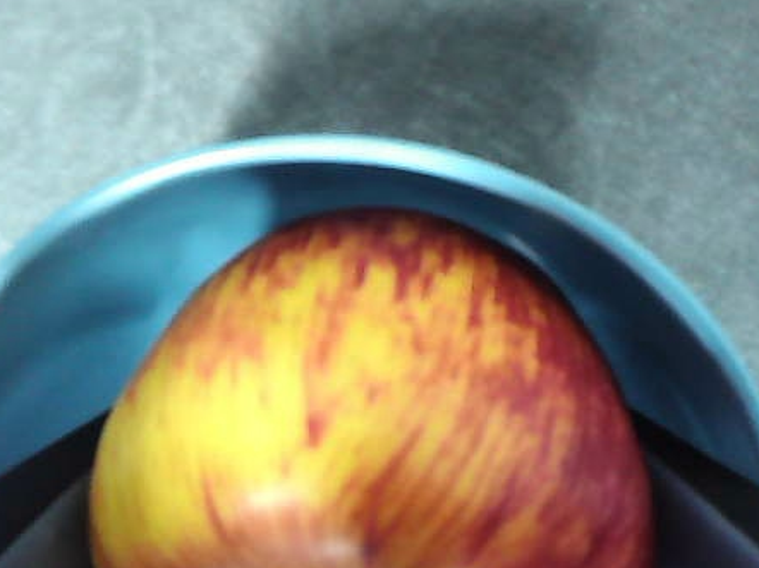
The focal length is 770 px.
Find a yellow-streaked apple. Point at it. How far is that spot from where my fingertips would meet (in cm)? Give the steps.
Where the fingertips would meet: pixel (377, 405), depth ~ 13.4 cm
Yellow-streaked apple: pixel (364, 431), depth ~ 7.3 cm
Forward = object depth - fingertip depth = 7.3 - 13.4 = -6.1 cm
Right of the fingertips ~ -0.1 cm
Down from the fingertips ~ -0.9 cm
Straight-line distance = sqrt(forward**2 + right**2 + down**2) = sqrt((-6.1)**2 + (-0.1)**2 + (-0.9)**2) = 6.2 cm
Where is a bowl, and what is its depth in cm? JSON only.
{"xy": [40, 311], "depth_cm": 11.5}
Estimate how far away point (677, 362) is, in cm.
11.5
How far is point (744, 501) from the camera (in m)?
0.09
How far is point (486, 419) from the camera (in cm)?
7.5
